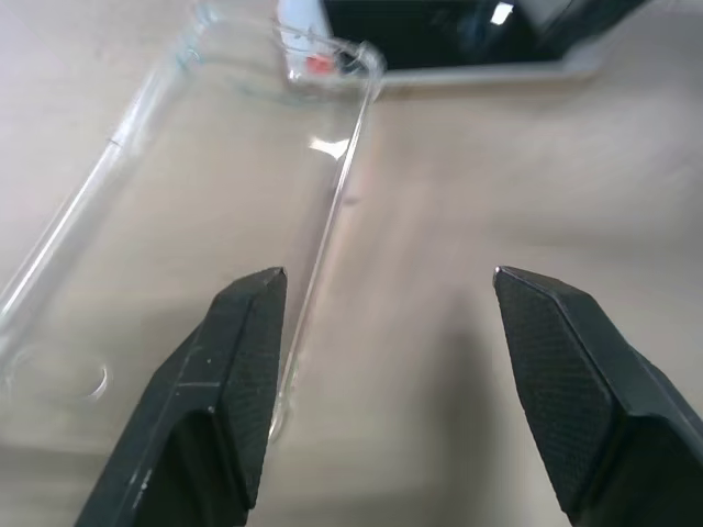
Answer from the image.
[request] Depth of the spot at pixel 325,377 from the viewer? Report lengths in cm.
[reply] 10.1 centimeters.
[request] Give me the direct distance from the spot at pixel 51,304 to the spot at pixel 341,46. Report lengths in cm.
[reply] 11.8 centimeters.
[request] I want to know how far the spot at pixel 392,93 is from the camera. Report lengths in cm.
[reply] 14.1 centimeters.
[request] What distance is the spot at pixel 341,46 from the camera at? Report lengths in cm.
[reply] 14.8 centimeters.
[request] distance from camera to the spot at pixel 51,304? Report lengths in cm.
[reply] 10.3 centimeters.
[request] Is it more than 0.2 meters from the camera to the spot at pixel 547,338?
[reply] No.
